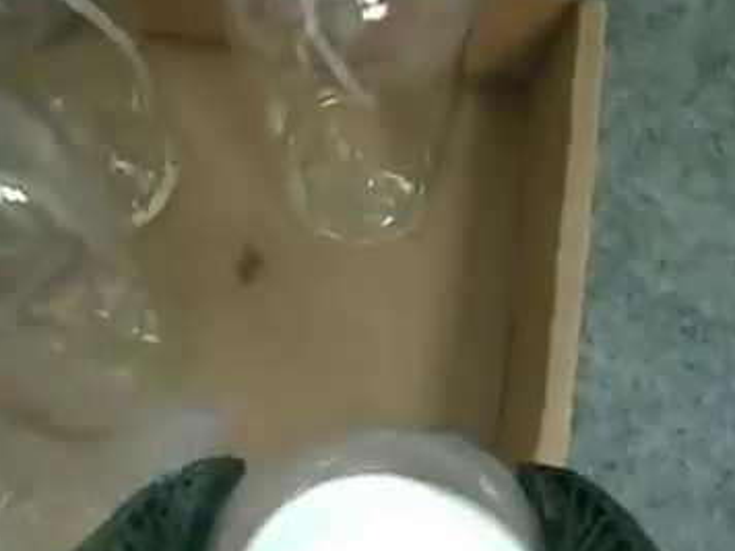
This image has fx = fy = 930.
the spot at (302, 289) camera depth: 0.221 m
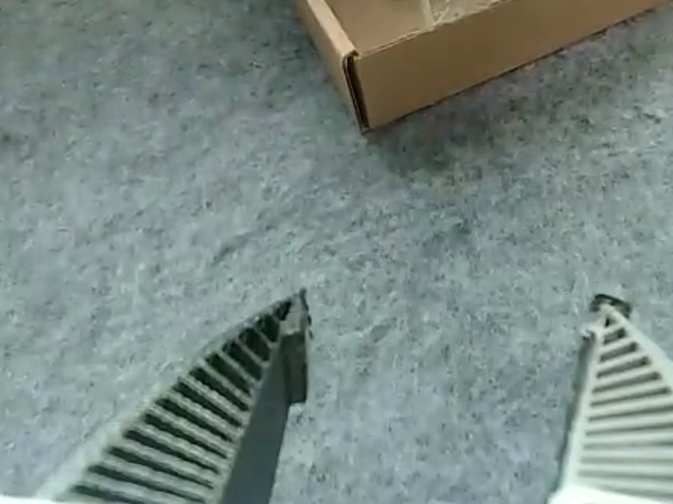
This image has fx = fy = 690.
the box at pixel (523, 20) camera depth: 0.225 m
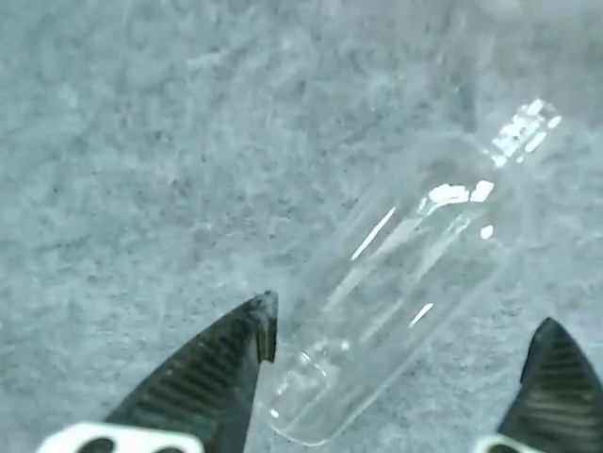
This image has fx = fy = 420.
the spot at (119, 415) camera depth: 0.079 m
